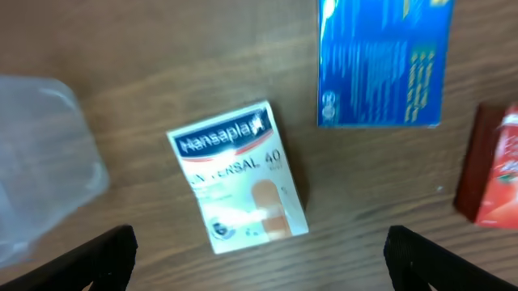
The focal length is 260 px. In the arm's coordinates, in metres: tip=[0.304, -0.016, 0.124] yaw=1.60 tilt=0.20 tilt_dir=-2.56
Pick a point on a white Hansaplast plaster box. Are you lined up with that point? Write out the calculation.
White Hansaplast plaster box: pixel (239, 173)
Where the gripper would land: (272, 157)
Gap right in the image ≈ -0.023 m
Gap up in the image ≈ -0.012 m
Image right, in the arm's axes = (cos(yaw), sin(yaw)) = (cos(1.60), sin(1.60)) = (-0.029, 1.000)
Image up, in the arm's axes = (-sin(yaw), cos(yaw)) = (-1.000, -0.029)
Move = gap right * image right + gap up * image up = -0.023 * (-0.029, 1.000) + (-0.012) * (-1.000, -0.029) = (0.013, -0.023) m
Target = tip + move = (0.304, -0.016) + (0.013, -0.023) = (0.317, -0.039) m
Length of the move = sqrt(0.013^2 + (-0.023)^2) = 0.026 m
Lined up (within 0.02 m)? 0.026 >= 0.02, so no
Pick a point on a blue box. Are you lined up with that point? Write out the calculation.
Blue box: pixel (380, 60)
Where the gripper would land: (272, 157)
Gap right in the image ≈ 0.071 m
Gap up in the image ≈ 0.068 m
Image right, in the arm's axes = (cos(yaw), sin(yaw)) = (cos(1.60), sin(1.60)) = (-0.029, 1.000)
Image up, in the arm's axes = (-sin(yaw), cos(yaw)) = (-1.000, -0.029)
Move = gap right * image right + gap up * image up = 0.071 * (-0.029, 1.000) + 0.068 * (-1.000, -0.029) = (-0.070, 0.069) m
Target = tip + move = (0.304, -0.016) + (-0.070, 0.069) = (0.234, 0.053) m
Length of the move = sqrt((-0.070)^2 + 0.069^2) = 0.098 m
Lined up (within 0.02 m)? 0.098 >= 0.02, so no
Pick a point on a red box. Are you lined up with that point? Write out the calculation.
Red box: pixel (494, 170)
Where the gripper would land: (272, 157)
Gap right in the image ≈ 0.152 m
Gap up in the image ≈ -0.004 m
Image right, in the arm's axes = (cos(yaw), sin(yaw)) = (cos(1.60), sin(1.60)) = (-0.029, 1.000)
Image up, in the arm's axes = (-sin(yaw), cos(yaw)) = (-1.000, -0.029)
Move = gap right * image right + gap up * image up = 0.152 * (-0.029, 1.000) + (-0.004) * (-1.000, -0.029) = (0.000, 0.152) m
Target = tip + move = (0.304, -0.016) + (0.000, 0.152) = (0.304, 0.136) m
Length of the move = sqrt(0.000^2 + 0.152^2) = 0.152 m
Lined up (within 0.02 m)? 0.152 >= 0.02, so no
